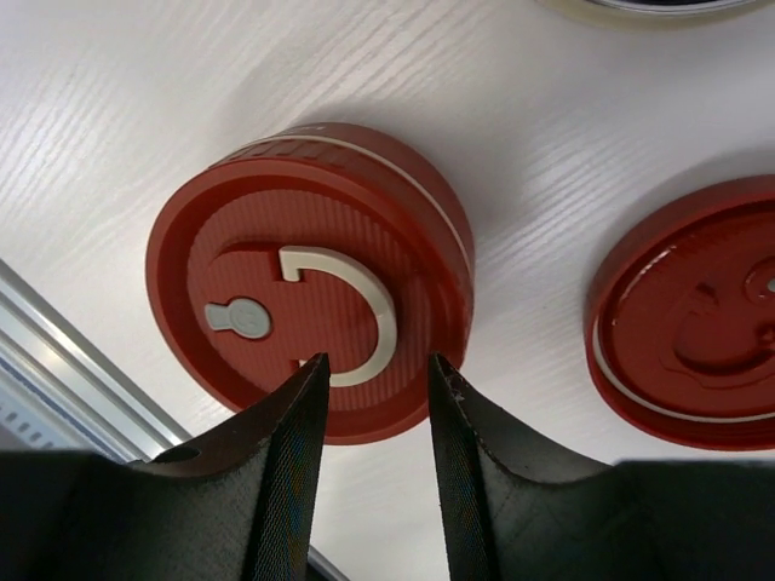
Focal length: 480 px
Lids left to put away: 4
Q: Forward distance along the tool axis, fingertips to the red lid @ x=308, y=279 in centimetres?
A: The fingertips would draw level with the red lid @ x=308, y=279 after a forward move of 2.1 centimetres.
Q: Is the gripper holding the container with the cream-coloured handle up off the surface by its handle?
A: No, the container is resting on the surface.
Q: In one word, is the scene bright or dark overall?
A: Bright
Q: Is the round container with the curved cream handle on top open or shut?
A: Shut, with its lid on
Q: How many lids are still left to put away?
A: 4 lids
